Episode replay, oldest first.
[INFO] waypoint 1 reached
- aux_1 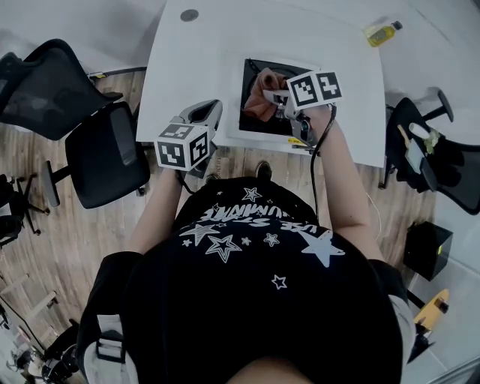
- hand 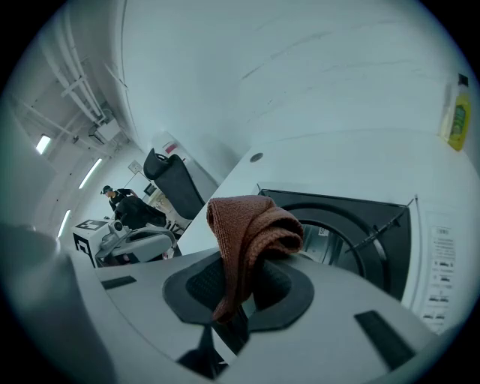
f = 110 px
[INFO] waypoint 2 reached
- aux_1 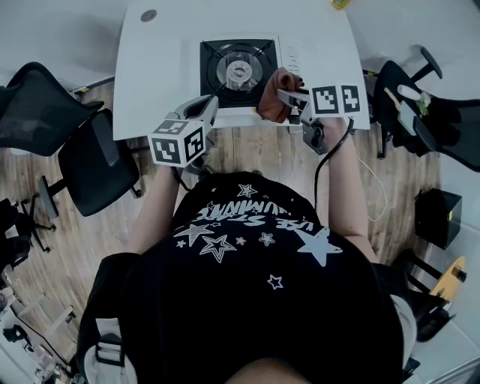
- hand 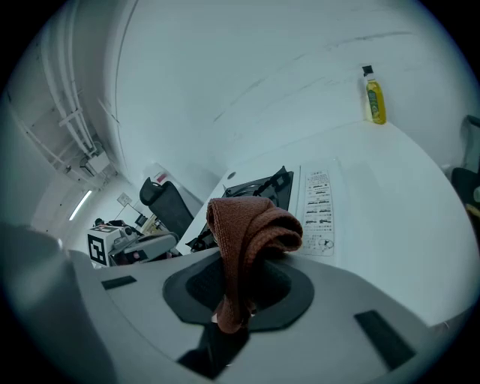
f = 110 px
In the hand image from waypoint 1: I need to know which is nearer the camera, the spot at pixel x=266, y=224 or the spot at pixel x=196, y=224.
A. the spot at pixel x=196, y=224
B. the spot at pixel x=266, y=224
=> B. the spot at pixel x=266, y=224
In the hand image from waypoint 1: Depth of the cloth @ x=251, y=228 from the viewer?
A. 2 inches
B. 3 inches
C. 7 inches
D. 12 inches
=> B. 3 inches
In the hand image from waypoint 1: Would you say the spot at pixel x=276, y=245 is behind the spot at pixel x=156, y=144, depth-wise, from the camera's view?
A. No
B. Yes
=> A. No
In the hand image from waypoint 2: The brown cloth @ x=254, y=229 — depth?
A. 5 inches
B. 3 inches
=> B. 3 inches
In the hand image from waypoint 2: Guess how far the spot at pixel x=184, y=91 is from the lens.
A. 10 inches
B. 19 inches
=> B. 19 inches
